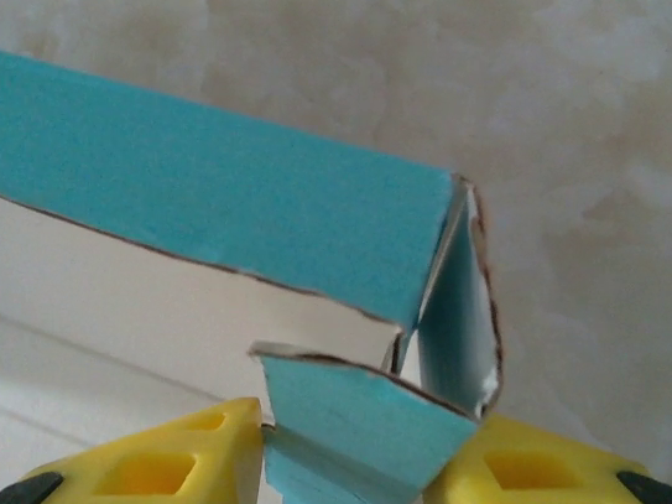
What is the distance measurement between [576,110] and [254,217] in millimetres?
167

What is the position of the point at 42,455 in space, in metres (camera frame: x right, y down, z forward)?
(-0.106, 0.073, 0.176)

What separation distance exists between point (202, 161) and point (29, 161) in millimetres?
25

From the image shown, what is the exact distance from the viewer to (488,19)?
0.19m

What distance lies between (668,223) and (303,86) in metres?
0.15

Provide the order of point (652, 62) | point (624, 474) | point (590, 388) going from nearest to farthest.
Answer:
point (624, 474), point (590, 388), point (652, 62)

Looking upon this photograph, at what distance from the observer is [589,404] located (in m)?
0.16

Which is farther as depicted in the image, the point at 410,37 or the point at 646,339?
the point at 410,37

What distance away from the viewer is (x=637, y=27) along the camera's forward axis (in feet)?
0.62

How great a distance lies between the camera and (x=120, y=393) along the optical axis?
178mm

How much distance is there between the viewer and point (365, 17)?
19.9 cm

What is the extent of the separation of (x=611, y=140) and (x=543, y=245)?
49 millimetres

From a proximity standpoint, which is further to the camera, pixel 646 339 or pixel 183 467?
pixel 646 339

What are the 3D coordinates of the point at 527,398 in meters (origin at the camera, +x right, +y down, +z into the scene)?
(0.065, 0.050, 0.165)

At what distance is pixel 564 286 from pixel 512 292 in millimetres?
18

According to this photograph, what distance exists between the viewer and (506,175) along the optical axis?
181 mm

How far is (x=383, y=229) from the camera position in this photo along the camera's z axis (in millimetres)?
60

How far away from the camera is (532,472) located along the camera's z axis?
0.07m

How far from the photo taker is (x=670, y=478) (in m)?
0.16

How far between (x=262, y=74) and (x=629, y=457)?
0.632 feet

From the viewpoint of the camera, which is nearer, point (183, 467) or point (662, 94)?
point (183, 467)

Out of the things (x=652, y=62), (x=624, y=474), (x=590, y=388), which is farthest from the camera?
(x=652, y=62)

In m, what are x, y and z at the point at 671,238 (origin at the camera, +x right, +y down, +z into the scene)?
(0.120, -0.005, 0.171)
